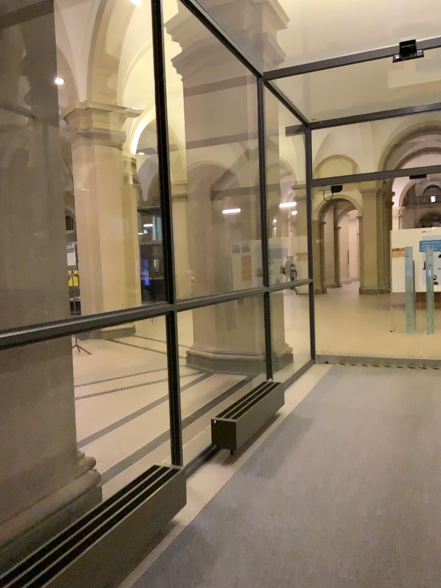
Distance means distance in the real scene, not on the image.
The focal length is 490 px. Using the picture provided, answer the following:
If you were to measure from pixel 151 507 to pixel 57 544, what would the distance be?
516 millimetres

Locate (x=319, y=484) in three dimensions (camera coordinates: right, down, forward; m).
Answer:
(0.62, 1.22, 3.03)

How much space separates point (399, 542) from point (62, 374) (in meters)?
1.94

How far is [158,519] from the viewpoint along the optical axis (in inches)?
97.0

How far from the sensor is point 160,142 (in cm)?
301

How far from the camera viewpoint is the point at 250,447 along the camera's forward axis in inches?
146

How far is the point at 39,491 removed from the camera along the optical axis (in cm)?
253

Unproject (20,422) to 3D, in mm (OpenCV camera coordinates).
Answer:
(-995, 676, 2451)

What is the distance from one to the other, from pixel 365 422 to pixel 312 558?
1983 millimetres

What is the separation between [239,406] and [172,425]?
982mm

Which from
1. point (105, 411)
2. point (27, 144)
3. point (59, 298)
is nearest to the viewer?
point (27, 144)

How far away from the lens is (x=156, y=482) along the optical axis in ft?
8.30

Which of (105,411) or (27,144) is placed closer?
(27,144)

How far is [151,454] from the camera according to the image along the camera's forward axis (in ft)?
11.8

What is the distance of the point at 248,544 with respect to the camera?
7.95ft

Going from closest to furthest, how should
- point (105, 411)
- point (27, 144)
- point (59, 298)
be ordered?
1. point (27, 144)
2. point (59, 298)
3. point (105, 411)

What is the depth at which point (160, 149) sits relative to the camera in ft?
9.88

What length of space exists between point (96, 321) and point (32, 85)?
1303 mm

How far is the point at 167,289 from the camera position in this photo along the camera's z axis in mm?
3139

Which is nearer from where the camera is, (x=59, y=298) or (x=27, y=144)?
(x=27, y=144)

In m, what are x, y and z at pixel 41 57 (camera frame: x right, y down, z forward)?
(-0.95, -1.23, 2.62)

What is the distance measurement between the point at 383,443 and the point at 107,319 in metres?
2.35
